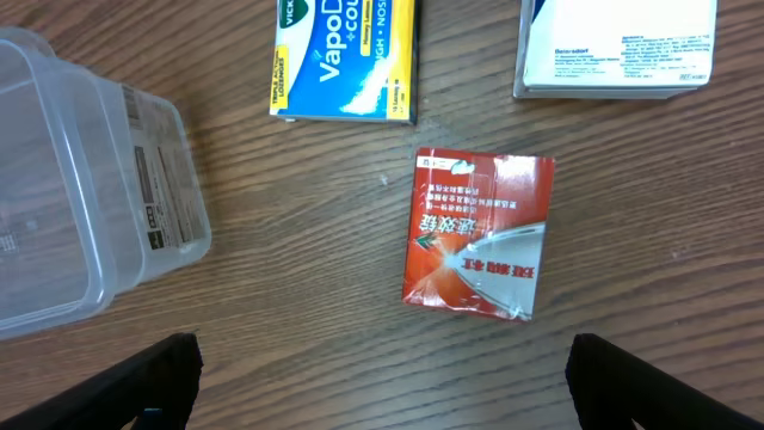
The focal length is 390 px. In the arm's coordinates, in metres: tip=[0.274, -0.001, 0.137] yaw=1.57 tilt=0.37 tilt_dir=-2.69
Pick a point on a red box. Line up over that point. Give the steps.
Red box: at (481, 191)
Going straight down, the gripper lands at: (416, 257)
Gap right in the image ≈ 0.034 m
Gap up in the image ≈ 0.036 m
Image right, in the arm's axes = (cos(yaw), sin(yaw)) = (cos(1.57), sin(1.57)) = (0.001, 1.000)
Image up, in the arm's axes = (-sin(yaw), cos(yaw)) = (-1.000, 0.001)
Move = gap right × image right + gap up × image up = 0.034 × (0.001, 1.000) + 0.036 × (-1.000, 0.001) = (-0.036, 0.034) m
Goal = tip + move = (0.274, -0.001) + (-0.036, 0.034) = (0.238, 0.033) m
Distance to move = √((-0.036)² + 0.034²) = 0.050 m
Already lined up (within 0.02 m)? 0.050 ≥ 0.02, so no
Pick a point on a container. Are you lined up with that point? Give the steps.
Container: at (104, 222)
Going straight down, the gripper lands at: (416, 257)
Gap right in the image ≈ -0.132 m
Gap up in the image ≈ 0.023 m
Image right, in the arm's axes = (cos(yaw), sin(yaw)) = (cos(1.57), sin(1.57)) = (0.001, 1.000)
Image up, in the arm's axes = (-sin(yaw), cos(yaw)) = (-1.000, 0.001)
Move = gap right × image right + gap up × image up = -0.132 × (0.001, 1.000) + 0.023 × (-1.000, 0.001) = (-0.023, -0.132) m
Goal = tip + move = (0.274, -0.001) + (-0.023, -0.132) = (0.251, -0.133) m
Distance to move = √((-0.023)² + (-0.132)²) = 0.134 m
Lined up (within 0.02 m)? 0.134 ≥ 0.02, so no
